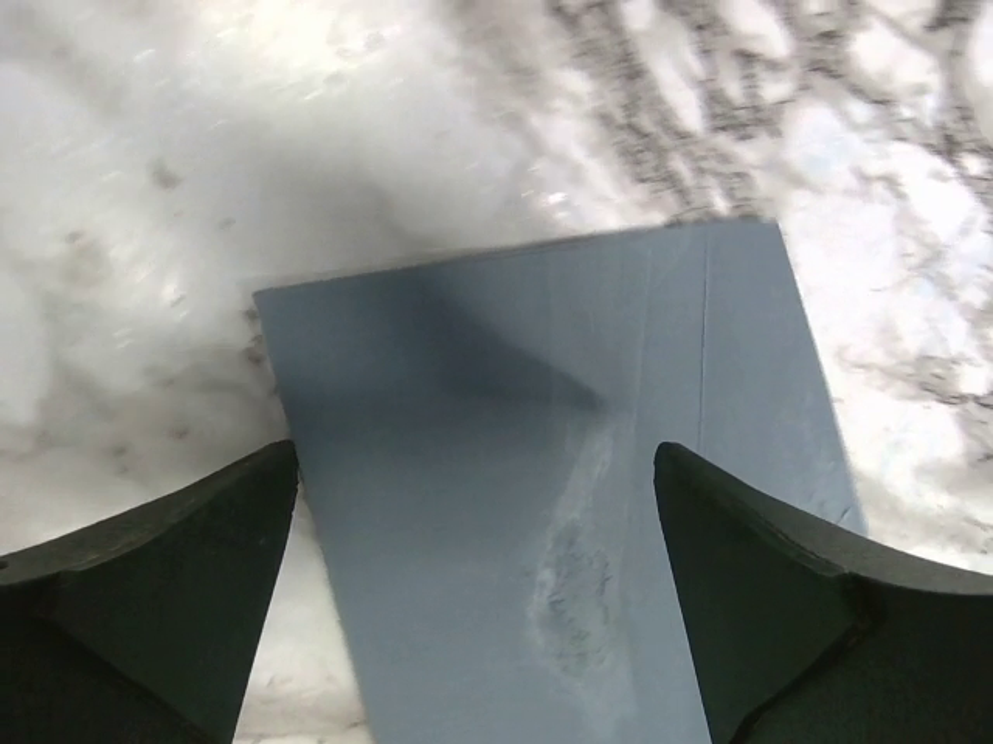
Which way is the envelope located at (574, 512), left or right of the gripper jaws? Right.
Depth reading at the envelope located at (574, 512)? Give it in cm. 17.8 centimeters.
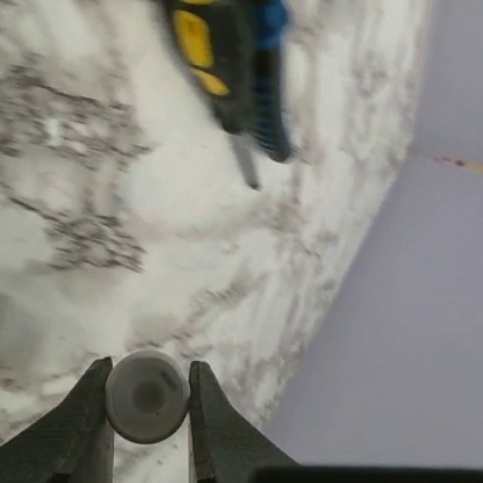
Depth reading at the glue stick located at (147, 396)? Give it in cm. 12.1 centimeters.
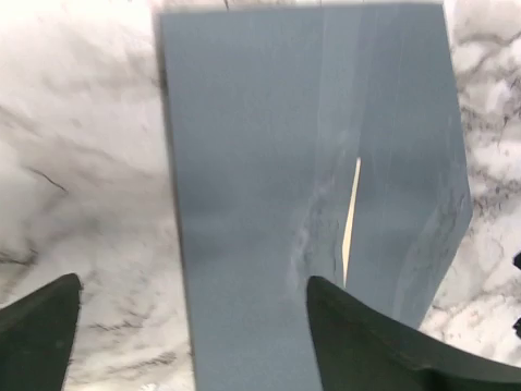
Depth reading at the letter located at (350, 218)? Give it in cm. 21.4 centimeters.
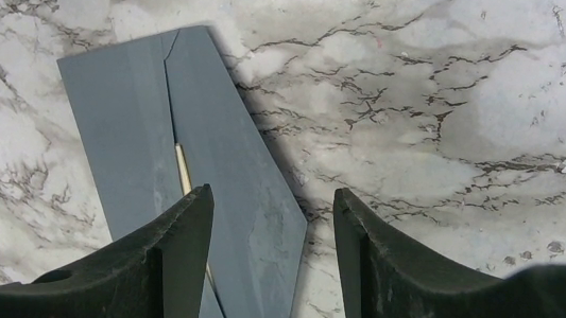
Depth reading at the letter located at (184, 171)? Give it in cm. 25.6 centimeters.
